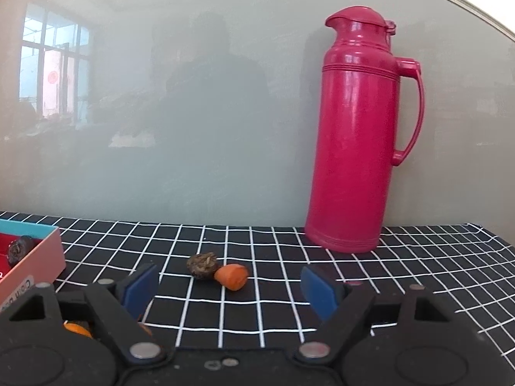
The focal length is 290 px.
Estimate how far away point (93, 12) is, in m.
0.414
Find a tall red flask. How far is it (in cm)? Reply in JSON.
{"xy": [357, 154], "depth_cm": 39.2}
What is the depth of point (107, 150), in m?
0.495
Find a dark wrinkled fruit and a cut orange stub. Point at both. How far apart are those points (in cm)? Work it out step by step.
Dark wrinkled fruit: at (20, 246), depth ≈ 29.9 cm
Cut orange stub: at (232, 276), depth ≈ 31.9 cm
Gap in the image plane ≈ 27.9 cm
Depth gap = 31.9 - 29.9 = 2.0 cm
Distance = √(gap in the image plane² + depth gap²) = √(27.9² + 2.0²) = 28.0 cm
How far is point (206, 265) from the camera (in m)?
0.339
